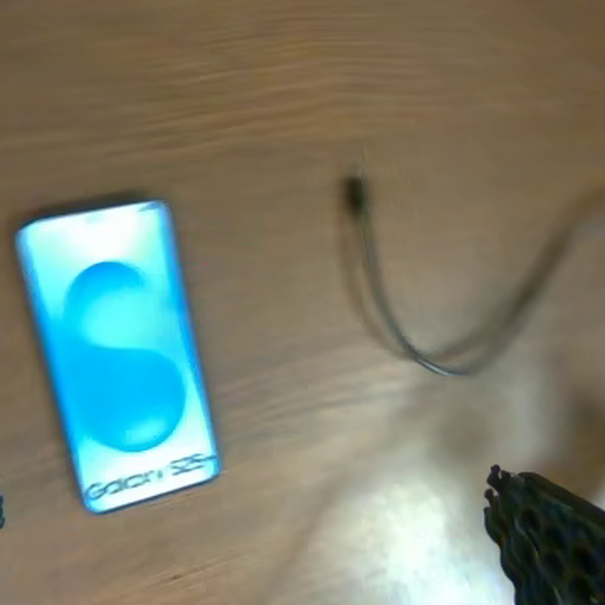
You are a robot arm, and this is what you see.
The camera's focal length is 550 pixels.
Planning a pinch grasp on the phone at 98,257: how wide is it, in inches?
3.0 inches.

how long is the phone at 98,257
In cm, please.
15.7 centimeters.

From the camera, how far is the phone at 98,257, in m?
0.281 meters.

